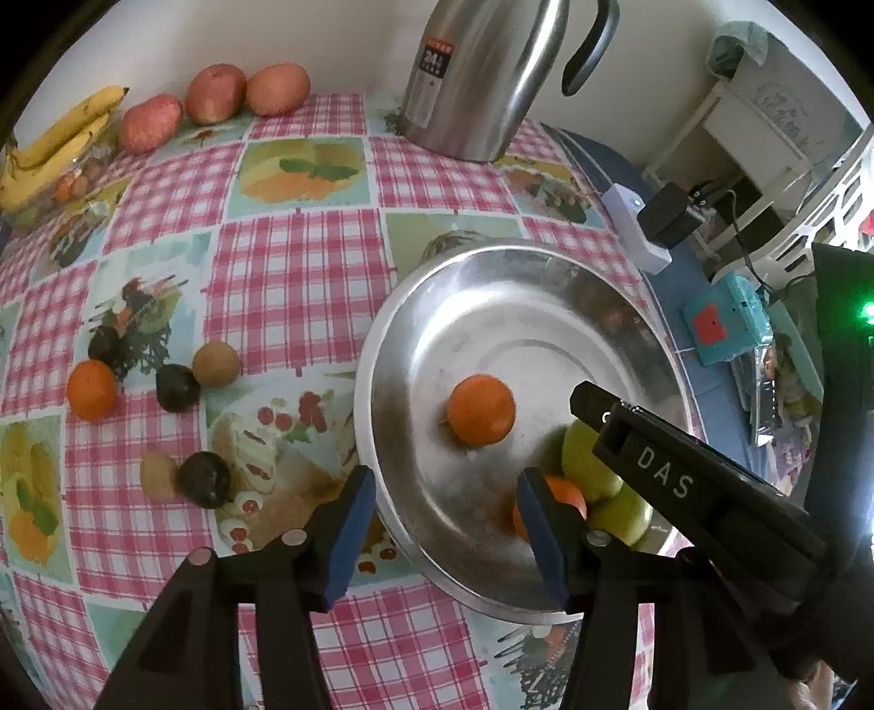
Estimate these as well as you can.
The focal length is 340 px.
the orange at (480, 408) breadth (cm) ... 3.4
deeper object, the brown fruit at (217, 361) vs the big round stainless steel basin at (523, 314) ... big round stainless steel basin
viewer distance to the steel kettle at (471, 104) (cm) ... 22.1
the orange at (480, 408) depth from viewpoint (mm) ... 162
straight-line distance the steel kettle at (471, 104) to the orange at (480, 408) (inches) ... 10.6
